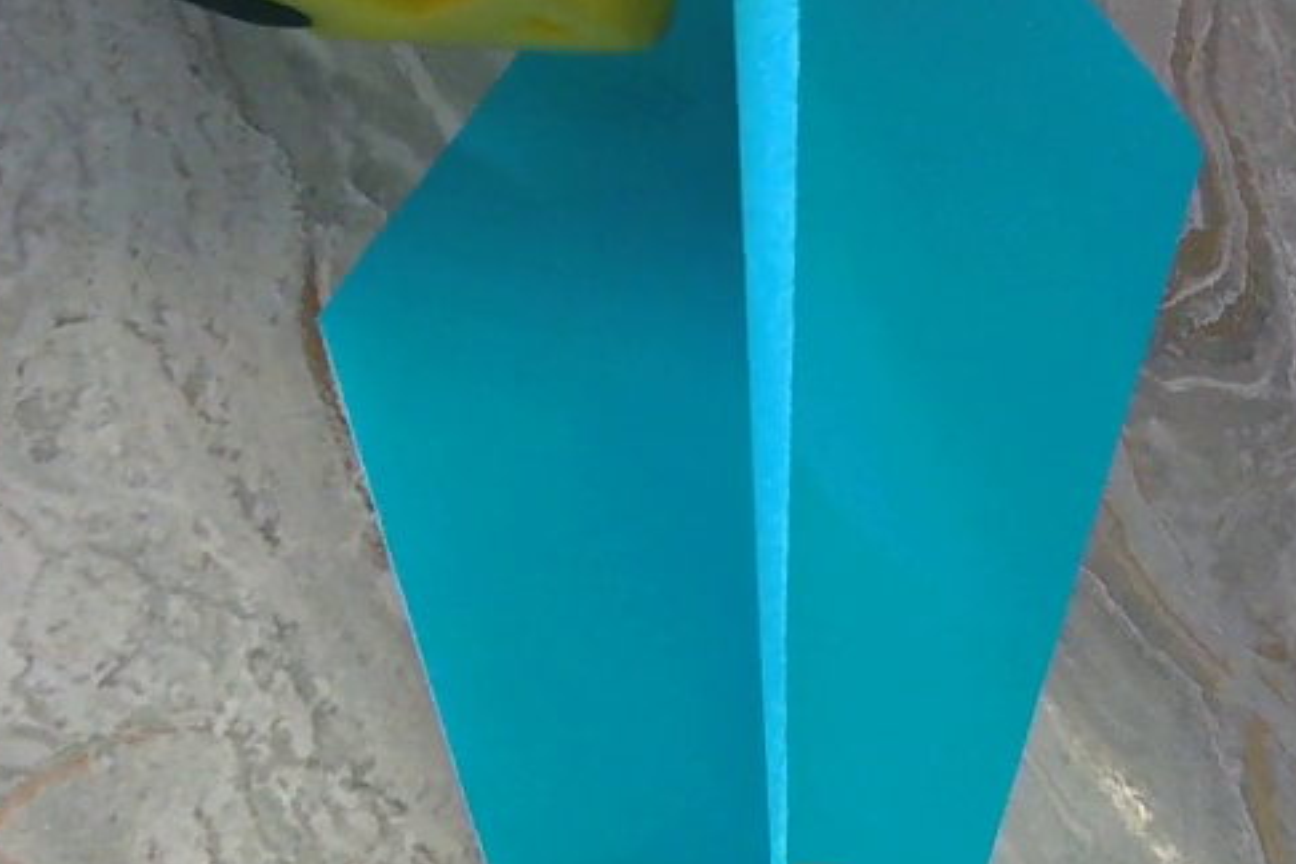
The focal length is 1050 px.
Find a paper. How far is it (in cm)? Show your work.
Location: (737, 356)
Edge pixels: (335, 305), (1085, 532)
Span in the image = sqrt((1085 - 335)**2 + (532 - 305)**2) = 784 px
Real span ~ 10.0 cm
Depth = focal length * real span / span in the image = 1050 * 10.0 / 784 = 13.4 cm
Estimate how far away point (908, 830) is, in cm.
12.1
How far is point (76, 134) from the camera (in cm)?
11.9
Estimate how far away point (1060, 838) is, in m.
0.128
